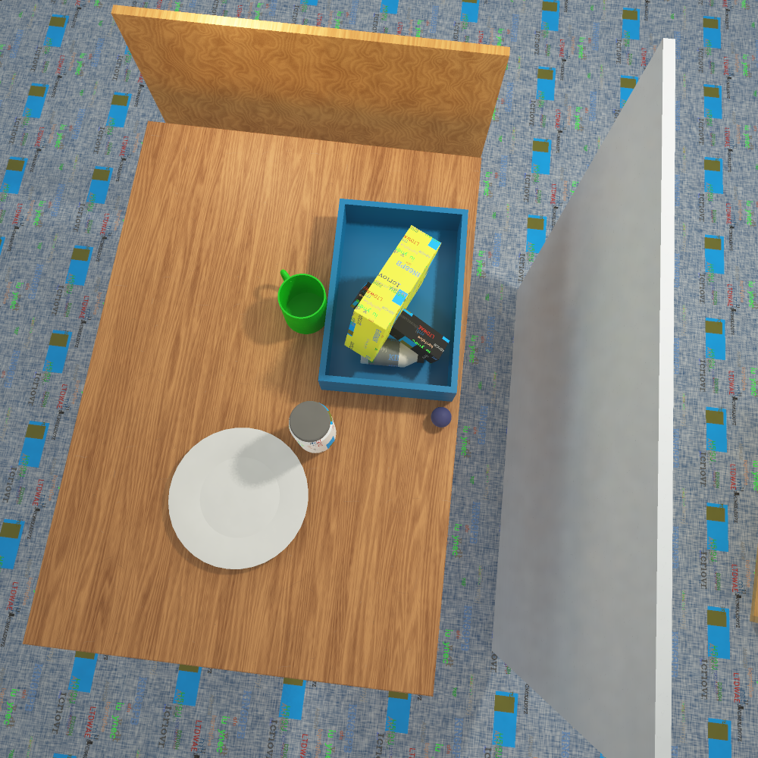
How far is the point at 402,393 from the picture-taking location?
1.23 meters

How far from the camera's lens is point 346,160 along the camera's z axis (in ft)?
4.55

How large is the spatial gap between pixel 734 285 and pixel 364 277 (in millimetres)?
1439

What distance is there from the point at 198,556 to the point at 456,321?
2.134ft

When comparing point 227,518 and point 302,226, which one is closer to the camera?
point 227,518

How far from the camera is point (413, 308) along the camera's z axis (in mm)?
1302

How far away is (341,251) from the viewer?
51.08 inches

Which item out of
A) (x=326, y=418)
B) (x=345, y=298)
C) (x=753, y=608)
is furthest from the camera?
(x=753, y=608)

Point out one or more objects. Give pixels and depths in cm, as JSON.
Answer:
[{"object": "ball", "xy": [441, 417], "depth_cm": 120.9}, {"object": "box", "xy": [391, 292], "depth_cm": 108.9}]

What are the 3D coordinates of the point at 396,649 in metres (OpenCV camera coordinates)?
(0.032, 0.488, 1.145)

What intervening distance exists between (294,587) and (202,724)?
894 mm

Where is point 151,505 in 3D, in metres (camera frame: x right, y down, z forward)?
(-0.431, 0.240, 1.203)

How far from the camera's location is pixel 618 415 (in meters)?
1.04

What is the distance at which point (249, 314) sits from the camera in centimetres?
129.8

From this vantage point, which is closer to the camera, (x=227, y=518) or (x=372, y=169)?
(x=227, y=518)

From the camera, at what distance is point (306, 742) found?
1.76 meters

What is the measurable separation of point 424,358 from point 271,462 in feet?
1.16

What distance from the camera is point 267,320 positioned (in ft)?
4.25
